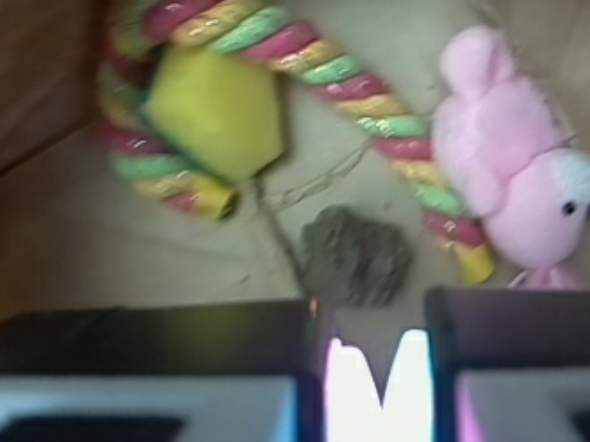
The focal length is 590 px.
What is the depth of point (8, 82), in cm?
18.6
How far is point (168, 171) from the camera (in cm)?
19.3
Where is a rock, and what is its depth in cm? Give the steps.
Location: (359, 259)
Edge pixels: (304, 243), (402, 279)
Apparent span = √((402 − 304)² + (279 − 243)²) = 104 px
Actual span ≈ 3.8 cm
Distance = focal length × actual span / apparent span = 590 × 3.8 / 104 = 21.6 cm
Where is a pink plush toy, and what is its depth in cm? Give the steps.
Location: (530, 188)
Edge pixels: (462, 194), (560, 132)
Apparent span = √((560 − 462)² + (194 − 132)²) = 116 px
Actual span ≈ 3.8 cm
Distance = focal length × actual span / apparent span = 590 × 3.8 / 116 = 19.3 cm
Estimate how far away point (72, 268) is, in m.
0.217
